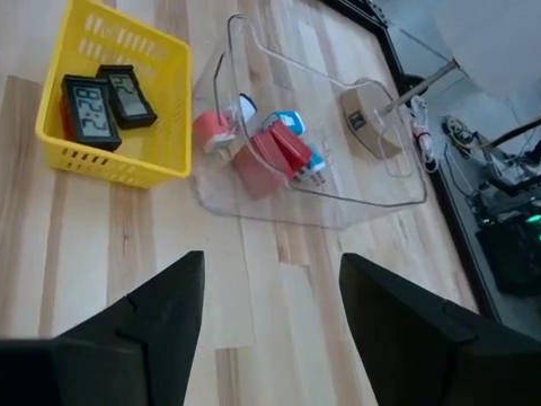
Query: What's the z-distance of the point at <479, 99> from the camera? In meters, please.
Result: 3.832 meters
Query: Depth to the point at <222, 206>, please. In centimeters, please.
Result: 37.3 centimeters
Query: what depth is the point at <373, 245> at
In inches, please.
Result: 20.1 inches
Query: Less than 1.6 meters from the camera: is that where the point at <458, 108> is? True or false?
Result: false
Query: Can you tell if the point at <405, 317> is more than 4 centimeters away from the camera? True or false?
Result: true
